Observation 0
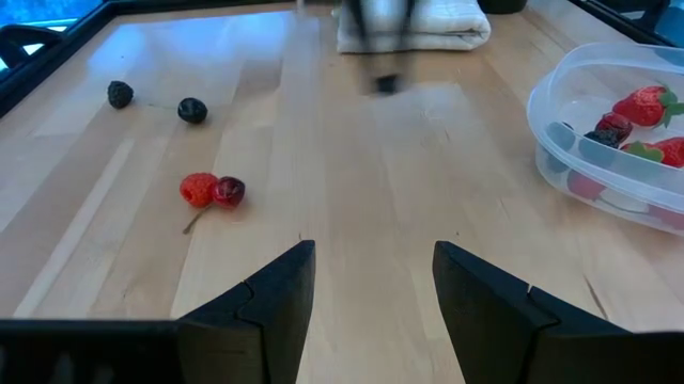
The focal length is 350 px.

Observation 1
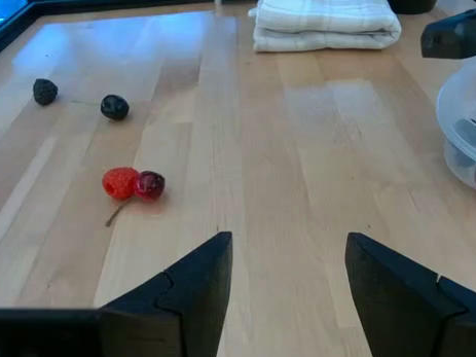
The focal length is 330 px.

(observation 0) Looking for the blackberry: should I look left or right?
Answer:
left
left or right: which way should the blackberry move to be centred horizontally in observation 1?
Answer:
right
